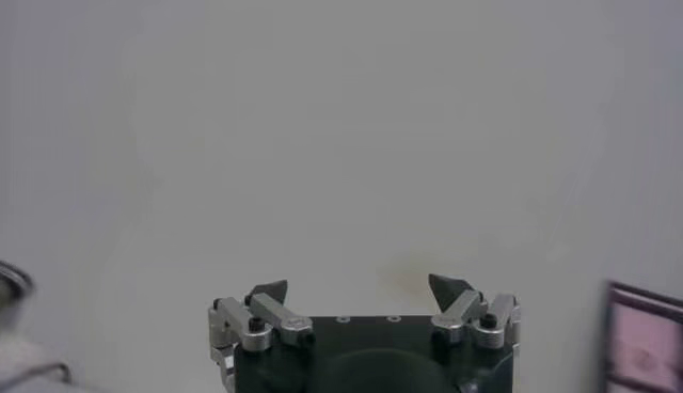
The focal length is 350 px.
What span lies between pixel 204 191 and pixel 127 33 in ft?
1.210

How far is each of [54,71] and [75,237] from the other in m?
0.337

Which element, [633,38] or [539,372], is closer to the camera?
[539,372]

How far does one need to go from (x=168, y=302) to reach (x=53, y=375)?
0.694ft

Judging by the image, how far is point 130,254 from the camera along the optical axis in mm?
626

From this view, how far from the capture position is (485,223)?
0.632 meters

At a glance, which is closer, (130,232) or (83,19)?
(130,232)

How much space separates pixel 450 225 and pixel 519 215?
0.422ft

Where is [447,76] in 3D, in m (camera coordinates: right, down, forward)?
(0.195, -0.238, 0.659)

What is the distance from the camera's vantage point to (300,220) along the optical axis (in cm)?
62.2

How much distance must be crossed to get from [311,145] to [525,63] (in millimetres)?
439

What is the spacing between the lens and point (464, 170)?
64.0cm

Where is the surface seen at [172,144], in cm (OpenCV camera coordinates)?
(-32.4, -11.0, 66.1)

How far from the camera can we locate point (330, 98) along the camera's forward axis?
65.1cm

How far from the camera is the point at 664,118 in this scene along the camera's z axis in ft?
2.192

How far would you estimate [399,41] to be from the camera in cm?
66.6

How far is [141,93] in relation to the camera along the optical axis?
67.9 cm

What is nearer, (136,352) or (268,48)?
(136,352)

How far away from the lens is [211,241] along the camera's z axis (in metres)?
0.620

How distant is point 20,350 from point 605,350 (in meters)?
0.996

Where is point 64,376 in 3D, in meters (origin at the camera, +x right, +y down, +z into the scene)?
(-0.463, 0.287, 0.576)
